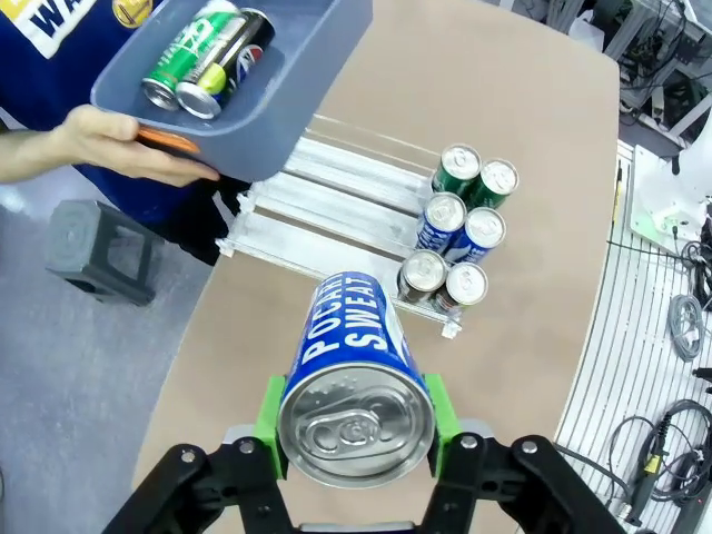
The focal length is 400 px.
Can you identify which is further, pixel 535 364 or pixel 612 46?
pixel 612 46

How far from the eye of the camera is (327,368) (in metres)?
0.11

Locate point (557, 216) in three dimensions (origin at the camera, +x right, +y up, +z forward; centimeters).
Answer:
(34.3, 9.1, 62.6)

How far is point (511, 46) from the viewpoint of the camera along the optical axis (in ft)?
2.36

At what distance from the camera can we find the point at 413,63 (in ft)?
2.30

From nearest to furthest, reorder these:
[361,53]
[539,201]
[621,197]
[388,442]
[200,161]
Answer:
[388,442] < [200,161] < [539,201] < [361,53] < [621,197]

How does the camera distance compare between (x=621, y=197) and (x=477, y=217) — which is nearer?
(x=477, y=217)

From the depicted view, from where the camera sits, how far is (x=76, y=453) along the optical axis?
130.2cm

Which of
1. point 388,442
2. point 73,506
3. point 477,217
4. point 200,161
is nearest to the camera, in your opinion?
point 388,442

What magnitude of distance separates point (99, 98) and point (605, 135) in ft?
2.75

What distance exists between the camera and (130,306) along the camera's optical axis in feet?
4.86

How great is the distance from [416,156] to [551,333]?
36.4 centimetres

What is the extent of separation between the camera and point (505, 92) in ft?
2.25

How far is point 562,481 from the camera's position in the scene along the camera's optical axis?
8.3cm

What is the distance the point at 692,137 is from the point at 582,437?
2.12 meters

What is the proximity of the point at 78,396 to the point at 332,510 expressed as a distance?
1.46m

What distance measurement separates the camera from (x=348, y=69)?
69.5 cm

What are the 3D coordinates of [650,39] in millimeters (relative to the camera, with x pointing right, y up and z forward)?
(1708, 1343, 1599)

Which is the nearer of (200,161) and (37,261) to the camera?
(200,161)

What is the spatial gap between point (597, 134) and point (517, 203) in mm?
266

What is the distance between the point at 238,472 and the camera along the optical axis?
94 mm

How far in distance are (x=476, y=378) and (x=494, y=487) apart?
1.635 feet

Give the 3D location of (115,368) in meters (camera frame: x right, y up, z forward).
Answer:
(-1.006, -0.412, 1.413)
